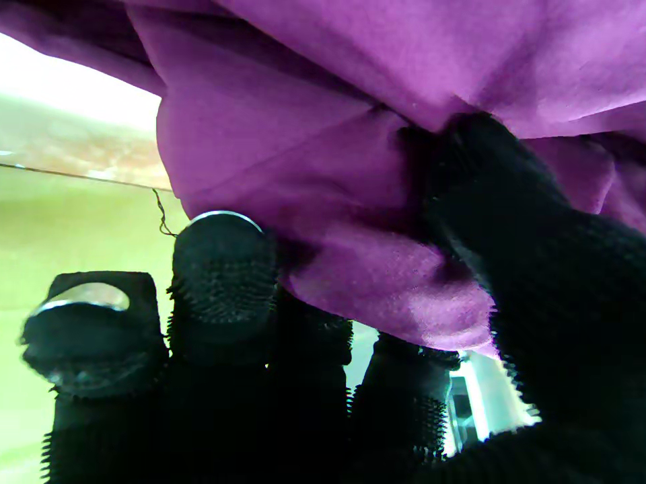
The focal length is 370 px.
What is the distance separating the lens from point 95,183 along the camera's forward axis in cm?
15.5

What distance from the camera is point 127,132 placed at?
12.9 cm

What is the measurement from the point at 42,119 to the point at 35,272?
58 mm

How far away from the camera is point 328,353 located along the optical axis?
10.9cm

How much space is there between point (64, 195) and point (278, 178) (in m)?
0.112

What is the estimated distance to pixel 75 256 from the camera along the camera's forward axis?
14.3cm

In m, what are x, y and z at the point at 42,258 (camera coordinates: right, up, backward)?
(-0.109, -0.006, -0.134)

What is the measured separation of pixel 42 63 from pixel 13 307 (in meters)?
0.086

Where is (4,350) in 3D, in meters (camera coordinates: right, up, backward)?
(-0.111, -0.038, -0.118)

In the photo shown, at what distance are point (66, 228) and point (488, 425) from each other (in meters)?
1.520

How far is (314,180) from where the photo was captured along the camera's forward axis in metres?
0.088

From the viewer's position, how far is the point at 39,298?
0.130 meters

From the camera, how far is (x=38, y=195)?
5.40 inches

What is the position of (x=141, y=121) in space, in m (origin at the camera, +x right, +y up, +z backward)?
(-0.064, 0.043, -0.125)

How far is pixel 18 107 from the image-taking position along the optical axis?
0.342ft

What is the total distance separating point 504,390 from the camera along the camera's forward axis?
1.476 meters
